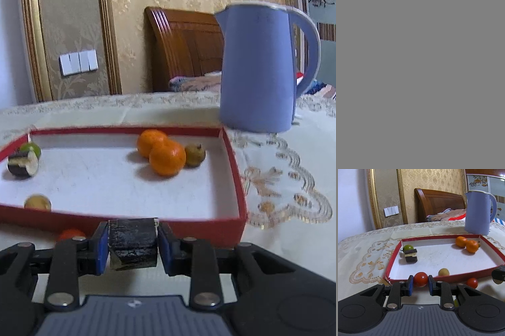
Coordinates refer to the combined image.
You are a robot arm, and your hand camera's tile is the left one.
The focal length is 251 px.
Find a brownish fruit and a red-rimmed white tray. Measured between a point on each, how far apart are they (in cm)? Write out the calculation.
Brownish fruit: at (195, 154), depth ≈ 30.1 cm
Red-rimmed white tray: at (236, 169), depth ≈ 24.2 cm
Difference across the image ≈ 3.4 cm
Depth difference = 30.1 - 24.2 = 5.9 cm
Straight-line distance = sqrt(difference across the image^2 + depth difference^2) = sqrt(3.4^2 + 5.9^2) = 6.8 cm
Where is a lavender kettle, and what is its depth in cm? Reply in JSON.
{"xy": [257, 68], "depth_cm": 36.3}
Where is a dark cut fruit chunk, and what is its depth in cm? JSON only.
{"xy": [132, 244], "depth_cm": 12.7}
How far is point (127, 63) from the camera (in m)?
1.22
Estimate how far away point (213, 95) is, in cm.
63.8
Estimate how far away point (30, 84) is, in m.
0.99
